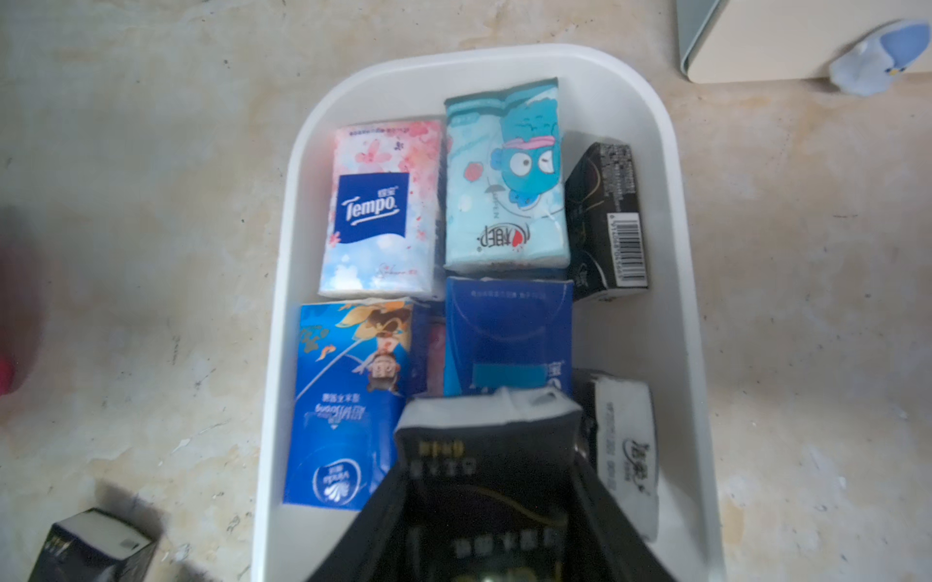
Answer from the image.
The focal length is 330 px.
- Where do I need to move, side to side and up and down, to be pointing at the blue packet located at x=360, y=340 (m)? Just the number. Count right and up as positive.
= (-0.047, +0.012)
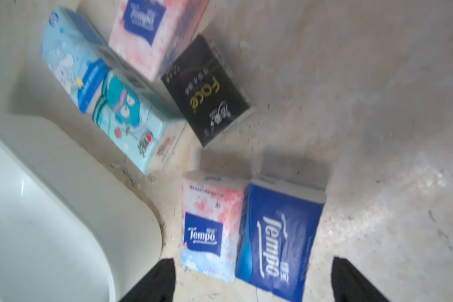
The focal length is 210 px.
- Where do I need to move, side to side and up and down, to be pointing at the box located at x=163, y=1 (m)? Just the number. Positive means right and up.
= (-0.059, +0.113)
